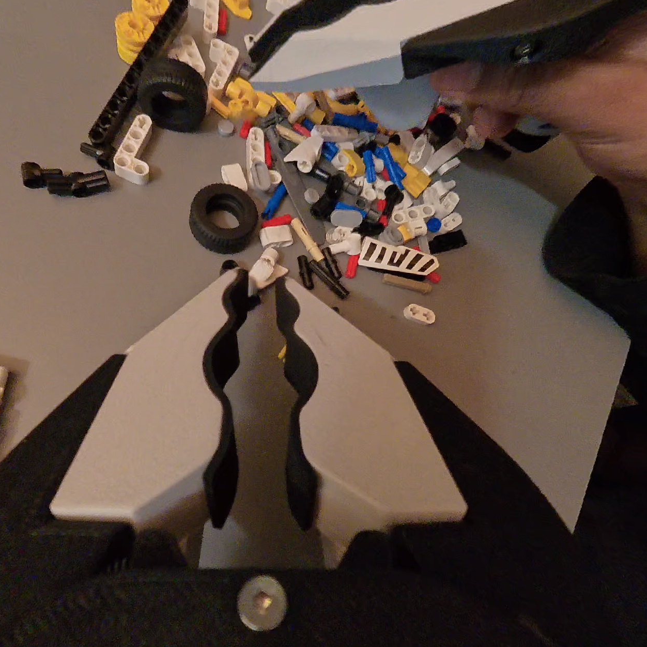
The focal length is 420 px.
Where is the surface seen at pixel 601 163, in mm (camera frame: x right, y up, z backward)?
(117, 69, -198)

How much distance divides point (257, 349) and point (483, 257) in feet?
0.47

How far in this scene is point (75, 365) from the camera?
0.15m

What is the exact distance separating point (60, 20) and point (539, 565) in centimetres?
27.1

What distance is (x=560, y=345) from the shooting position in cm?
24.9

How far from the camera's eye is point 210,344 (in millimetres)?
96

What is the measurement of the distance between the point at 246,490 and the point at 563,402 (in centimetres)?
17.3

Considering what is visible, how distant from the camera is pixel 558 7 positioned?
13.0 cm

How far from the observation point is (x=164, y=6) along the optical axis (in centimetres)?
19.4

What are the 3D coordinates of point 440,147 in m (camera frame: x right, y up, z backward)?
(0.065, 0.103, -0.254)

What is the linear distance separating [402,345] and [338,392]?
0.413ft

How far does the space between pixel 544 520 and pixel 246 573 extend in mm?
46

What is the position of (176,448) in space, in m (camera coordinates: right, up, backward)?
(-0.027, -0.022, -0.071)

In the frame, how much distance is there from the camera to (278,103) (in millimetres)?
219

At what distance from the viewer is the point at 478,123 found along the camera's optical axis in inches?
7.96

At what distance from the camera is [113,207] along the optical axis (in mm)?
171

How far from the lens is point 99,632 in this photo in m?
0.04
